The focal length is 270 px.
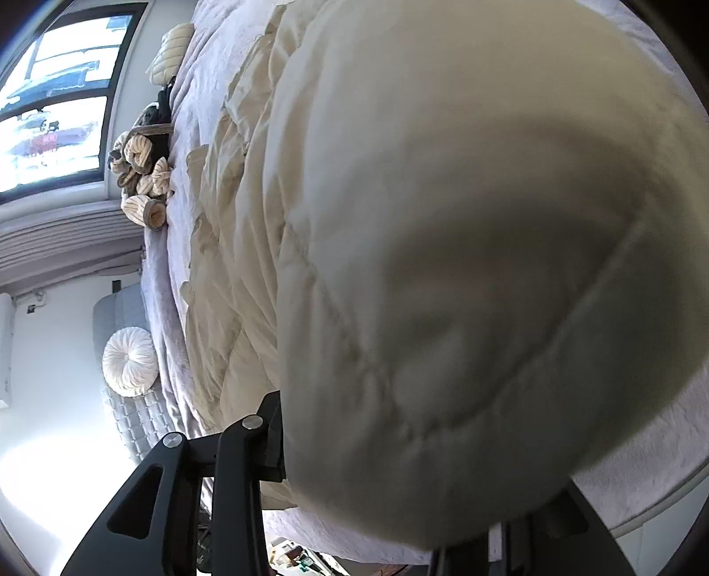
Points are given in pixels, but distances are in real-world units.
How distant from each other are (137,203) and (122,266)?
144.7 centimetres

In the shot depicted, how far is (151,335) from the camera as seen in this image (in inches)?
46.43

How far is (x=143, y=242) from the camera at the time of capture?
1637 mm

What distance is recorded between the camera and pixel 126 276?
1724mm

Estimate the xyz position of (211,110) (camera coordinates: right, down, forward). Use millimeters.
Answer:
(-251, -355, 367)

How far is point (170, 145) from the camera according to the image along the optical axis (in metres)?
0.620

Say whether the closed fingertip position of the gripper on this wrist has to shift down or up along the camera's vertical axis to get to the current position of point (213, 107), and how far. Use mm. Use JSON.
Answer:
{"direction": "up", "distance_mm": 390}

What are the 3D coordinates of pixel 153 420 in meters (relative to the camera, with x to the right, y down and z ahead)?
(-0.954, 0.583, 1.005)

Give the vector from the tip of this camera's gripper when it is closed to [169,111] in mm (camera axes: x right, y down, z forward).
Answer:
(-581, -662, 460)

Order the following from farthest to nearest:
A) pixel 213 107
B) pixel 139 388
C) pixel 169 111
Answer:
pixel 139 388 > pixel 169 111 > pixel 213 107

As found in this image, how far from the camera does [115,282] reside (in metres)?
1.634

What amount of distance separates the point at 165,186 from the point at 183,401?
0.706 m

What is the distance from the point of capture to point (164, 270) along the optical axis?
747 millimetres

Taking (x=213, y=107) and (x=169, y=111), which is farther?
(x=169, y=111)

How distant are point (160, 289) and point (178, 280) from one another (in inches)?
3.21

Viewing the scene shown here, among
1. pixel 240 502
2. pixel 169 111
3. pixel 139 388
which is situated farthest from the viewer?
pixel 139 388

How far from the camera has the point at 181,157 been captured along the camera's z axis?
55.1 centimetres

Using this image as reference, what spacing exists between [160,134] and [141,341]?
100.5cm

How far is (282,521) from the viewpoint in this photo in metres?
0.444

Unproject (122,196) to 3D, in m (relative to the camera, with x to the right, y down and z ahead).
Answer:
(-0.879, -0.413, 0.745)

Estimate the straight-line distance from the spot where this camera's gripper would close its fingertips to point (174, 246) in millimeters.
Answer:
820

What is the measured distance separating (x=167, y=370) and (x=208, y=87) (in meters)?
0.947

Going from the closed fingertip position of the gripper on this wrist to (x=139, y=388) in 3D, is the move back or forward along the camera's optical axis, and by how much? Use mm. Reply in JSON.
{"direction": "forward", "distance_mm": 850}

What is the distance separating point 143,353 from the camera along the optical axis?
3.472ft

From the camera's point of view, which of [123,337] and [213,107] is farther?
[123,337]

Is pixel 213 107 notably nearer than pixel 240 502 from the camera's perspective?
No

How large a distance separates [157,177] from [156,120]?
249mm
